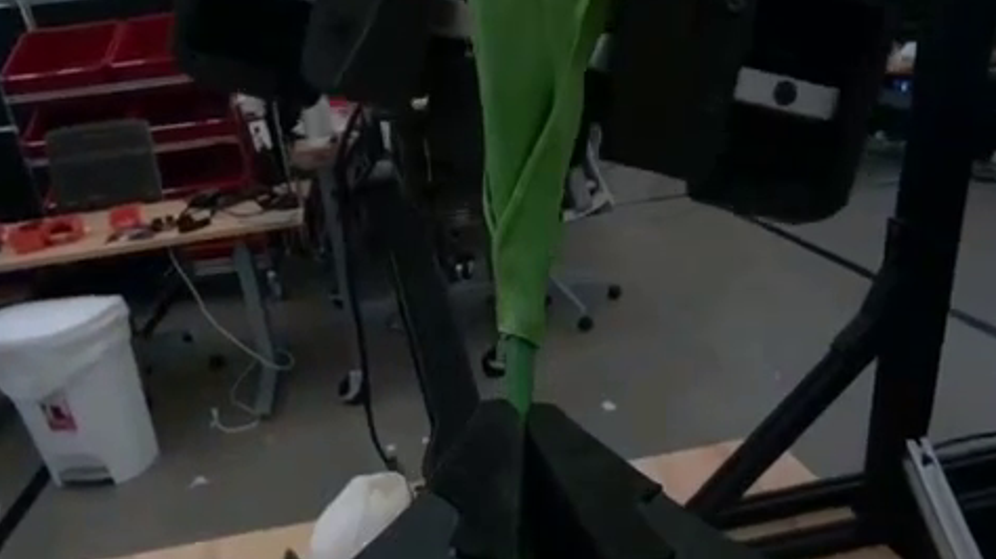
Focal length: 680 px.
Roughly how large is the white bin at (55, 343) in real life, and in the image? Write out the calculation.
Physical span ≈ 62.5 cm
Edge pixels: (46, 301), (85, 479)
Apparent span = √((85 − 46)² + (479 − 301)²) = 182 px
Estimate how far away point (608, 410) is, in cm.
244.0
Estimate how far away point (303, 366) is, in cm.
301.4
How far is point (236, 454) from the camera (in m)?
2.435
